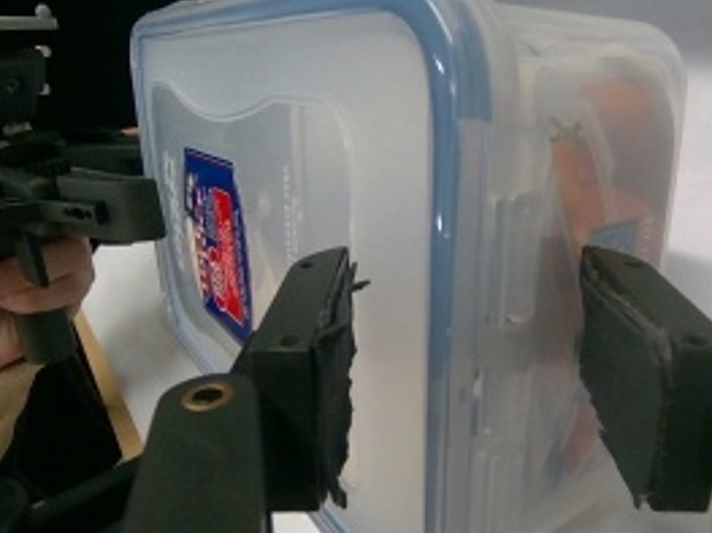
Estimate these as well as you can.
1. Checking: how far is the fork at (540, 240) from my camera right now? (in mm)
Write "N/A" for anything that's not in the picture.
N/A
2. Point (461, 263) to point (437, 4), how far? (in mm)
My estimate is 36 millimeters.
